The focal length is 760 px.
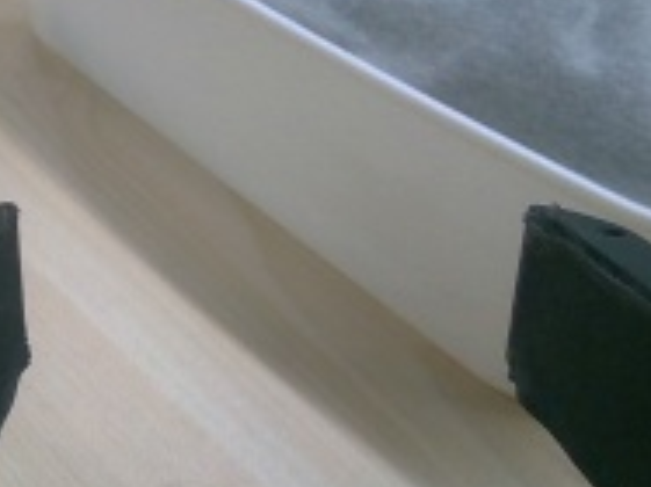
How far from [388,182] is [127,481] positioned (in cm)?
10.4

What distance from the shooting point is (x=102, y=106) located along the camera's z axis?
277 millimetres

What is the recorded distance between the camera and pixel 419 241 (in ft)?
0.658

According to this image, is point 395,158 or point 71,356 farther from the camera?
point 71,356

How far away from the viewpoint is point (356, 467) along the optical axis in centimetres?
21.3

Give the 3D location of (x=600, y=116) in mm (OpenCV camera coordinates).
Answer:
(81, -39, 241)

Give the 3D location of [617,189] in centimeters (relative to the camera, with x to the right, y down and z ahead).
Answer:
(8.6, -1.7, 24.3)

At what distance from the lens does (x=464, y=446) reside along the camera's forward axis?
22.2 centimetres

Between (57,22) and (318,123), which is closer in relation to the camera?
(318,123)

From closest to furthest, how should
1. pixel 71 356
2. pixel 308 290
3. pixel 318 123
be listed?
pixel 318 123 < pixel 71 356 < pixel 308 290

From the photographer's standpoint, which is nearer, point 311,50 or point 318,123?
point 311,50

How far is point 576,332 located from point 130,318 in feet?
0.533

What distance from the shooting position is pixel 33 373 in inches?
8.34

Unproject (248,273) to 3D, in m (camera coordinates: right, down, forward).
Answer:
(-0.025, 0.009, 0.244)

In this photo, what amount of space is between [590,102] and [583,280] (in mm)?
167

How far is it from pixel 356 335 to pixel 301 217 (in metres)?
0.040

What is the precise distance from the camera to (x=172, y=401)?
8.43 inches

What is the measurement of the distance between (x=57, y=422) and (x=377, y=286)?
10.0 cm

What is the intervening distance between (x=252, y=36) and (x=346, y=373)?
10.2cm

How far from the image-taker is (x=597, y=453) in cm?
8.9

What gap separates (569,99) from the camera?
0.244 m

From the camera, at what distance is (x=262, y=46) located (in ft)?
0.605

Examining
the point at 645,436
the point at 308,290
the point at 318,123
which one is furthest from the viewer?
the point at 308,290
